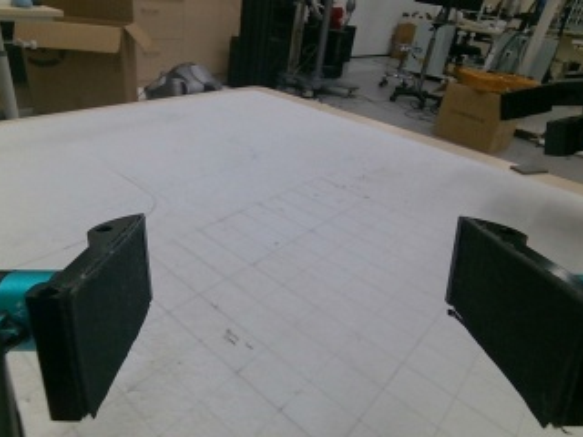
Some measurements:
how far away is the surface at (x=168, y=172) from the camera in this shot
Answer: It's roughly 320mm from the lens.
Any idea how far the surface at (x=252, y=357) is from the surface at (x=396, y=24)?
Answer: Just about 5334mm.
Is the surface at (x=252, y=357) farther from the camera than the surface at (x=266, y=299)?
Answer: no
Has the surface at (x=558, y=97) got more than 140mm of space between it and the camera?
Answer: yes
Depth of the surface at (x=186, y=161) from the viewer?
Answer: I'd say 345mm.
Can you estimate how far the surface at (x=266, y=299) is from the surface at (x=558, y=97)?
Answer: Roughly 298mm in a straight line.
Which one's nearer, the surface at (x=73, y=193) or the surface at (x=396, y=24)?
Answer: I'd say the surface at (x=73, y=193).
